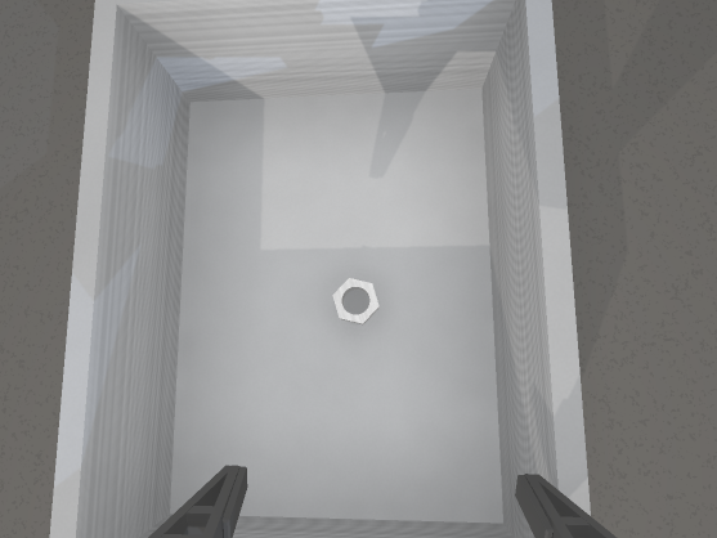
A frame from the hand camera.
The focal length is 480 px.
**What's the z-distance of the nut at (x=355, y=286) from the camera?
[a] 15.5 inches
[b] 7.3 inches**
b

**Camera-wise, the surface at (x=478, y=397) or the surface at (x=65, y=68), which is closer?
[a] the surface at (x=478, y=397)
[b] the surface at (x=65, y=68)**
a

**Depth to the surface at (x=292, y=399), please.
[a] 7.4 inches
[b] 18.2 inches
[c] 11.6 inches**
a

**depth of the bin at (x=247, y=252)
[a] 7.8 inches
[b] 12.7 inches
[c] 20.5 inches**
a

**At what distance from the camera does the surface at (x=274, y=482) appear?
[a] 12.2 inches
[b] 7.2 inches**
b

**From where this photo was taken, how far away is the surface at (x=45, y=324)?
[a] 7.9 inches
[b] 15.9 inches
[c] 31.9 inches
[d] 64.2 inches**
a

